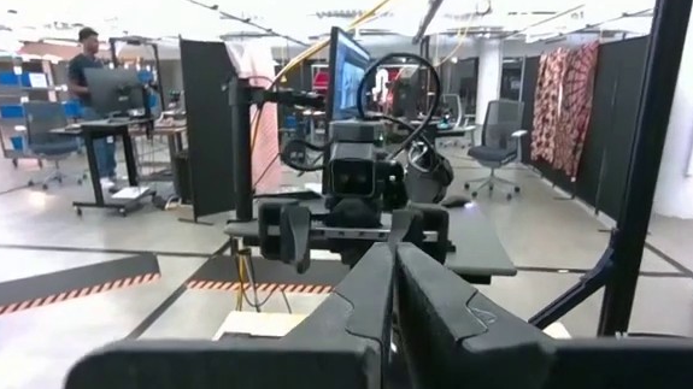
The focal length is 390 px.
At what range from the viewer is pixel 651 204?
1.997 ft

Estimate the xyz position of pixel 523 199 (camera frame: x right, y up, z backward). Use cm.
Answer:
(213.1, -5.8, -462.3)

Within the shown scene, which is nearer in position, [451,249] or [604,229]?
[451,249]

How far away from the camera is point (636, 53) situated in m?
3.602

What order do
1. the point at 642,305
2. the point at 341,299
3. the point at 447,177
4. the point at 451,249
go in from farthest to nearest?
the point at 642,305, the point at 451,249, the point at 447,177, the point at 341,299

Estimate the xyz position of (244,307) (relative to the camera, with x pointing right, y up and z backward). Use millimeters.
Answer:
(-348, -386, -1343)

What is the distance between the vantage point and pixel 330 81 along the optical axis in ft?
3.208

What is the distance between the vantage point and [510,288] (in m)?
2.727

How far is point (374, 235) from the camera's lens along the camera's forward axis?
0.391 m

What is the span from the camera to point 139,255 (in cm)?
326.6

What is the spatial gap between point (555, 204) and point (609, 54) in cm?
169.5

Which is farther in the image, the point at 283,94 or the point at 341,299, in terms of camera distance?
the point at 283,94

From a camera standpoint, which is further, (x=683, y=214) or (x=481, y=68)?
(x=481, y=68)

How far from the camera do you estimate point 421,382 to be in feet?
0.257

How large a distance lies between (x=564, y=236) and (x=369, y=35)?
359.4cm

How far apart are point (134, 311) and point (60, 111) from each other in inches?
144.86

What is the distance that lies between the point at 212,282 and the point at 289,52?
375.0 cm

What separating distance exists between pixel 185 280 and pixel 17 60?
13.994 ft

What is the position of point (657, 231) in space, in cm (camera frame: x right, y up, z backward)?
(306.2, -36.9, -372.3)

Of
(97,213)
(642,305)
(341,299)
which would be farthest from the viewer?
(97,213)

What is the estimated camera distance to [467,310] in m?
0.066

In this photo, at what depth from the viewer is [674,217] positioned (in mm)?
4055

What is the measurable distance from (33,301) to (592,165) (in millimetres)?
5245
